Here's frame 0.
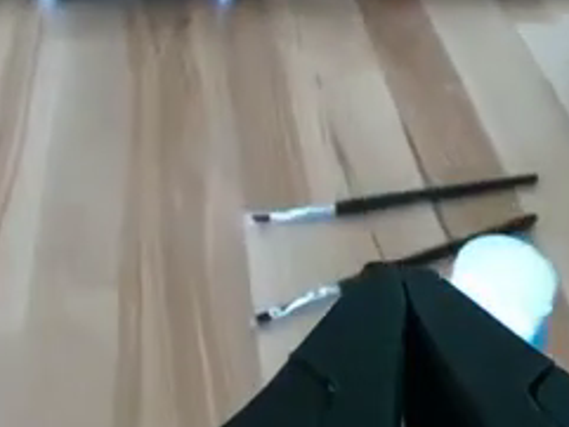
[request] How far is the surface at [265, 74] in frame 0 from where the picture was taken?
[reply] 42.1cm
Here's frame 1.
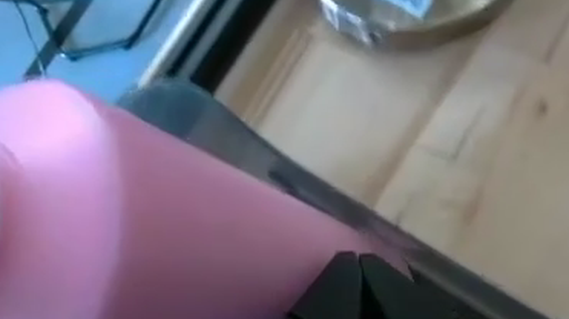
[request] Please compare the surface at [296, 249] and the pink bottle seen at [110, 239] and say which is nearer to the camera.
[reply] the pink bottle seen at [110, 239]
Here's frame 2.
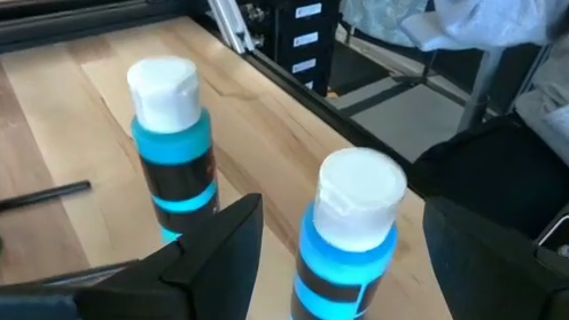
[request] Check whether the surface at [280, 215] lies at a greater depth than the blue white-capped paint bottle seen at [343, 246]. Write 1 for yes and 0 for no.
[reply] 1
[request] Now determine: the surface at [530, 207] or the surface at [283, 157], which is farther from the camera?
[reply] the surface at [530, 207]
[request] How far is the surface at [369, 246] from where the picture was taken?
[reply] 11.7cm
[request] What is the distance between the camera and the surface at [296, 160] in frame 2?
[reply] 26.1cm
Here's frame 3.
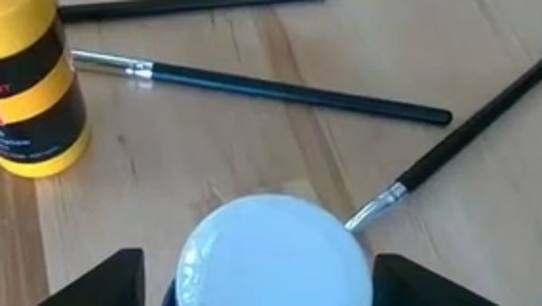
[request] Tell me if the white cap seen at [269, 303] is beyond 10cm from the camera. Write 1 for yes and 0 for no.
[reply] 0
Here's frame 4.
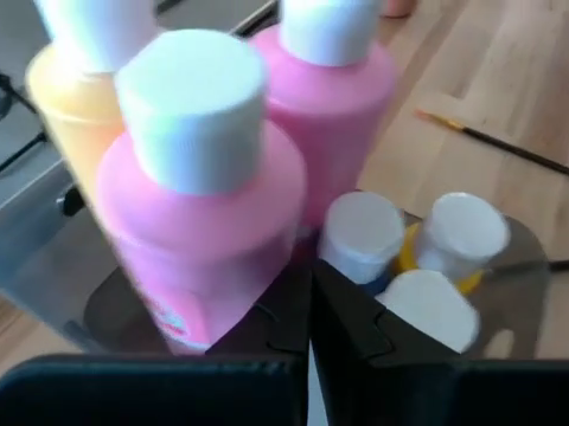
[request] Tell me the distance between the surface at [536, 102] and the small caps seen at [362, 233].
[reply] 31.8cm
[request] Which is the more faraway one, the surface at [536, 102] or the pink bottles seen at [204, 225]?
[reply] the surface at [536, 102]
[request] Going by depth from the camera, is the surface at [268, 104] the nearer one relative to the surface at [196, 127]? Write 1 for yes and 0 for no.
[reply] 0
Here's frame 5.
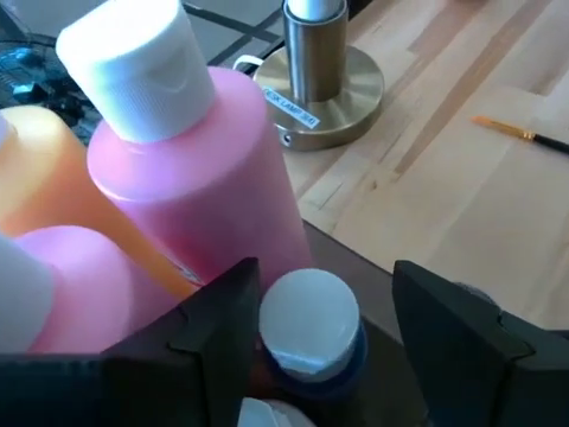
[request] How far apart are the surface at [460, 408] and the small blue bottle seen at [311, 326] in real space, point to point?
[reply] 3.8cm
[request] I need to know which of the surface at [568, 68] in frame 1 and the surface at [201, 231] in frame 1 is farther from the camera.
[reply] the surface at [568, 68] in frame 1
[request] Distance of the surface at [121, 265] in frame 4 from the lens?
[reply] 22.1cm
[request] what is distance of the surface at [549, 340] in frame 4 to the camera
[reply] 21.9cm
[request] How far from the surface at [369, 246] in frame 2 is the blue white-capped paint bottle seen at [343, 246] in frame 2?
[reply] 0.8cm
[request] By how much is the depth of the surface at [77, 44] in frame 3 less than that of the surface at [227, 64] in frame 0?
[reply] 20.3cm
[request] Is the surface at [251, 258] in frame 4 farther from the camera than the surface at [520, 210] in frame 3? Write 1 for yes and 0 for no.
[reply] 0
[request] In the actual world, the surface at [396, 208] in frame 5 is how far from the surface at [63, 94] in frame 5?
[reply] 138.7cm
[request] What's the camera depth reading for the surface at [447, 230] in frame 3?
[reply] 20.0cm
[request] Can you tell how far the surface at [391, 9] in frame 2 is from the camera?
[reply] 201.4cm
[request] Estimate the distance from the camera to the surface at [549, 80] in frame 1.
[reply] 18.1cm
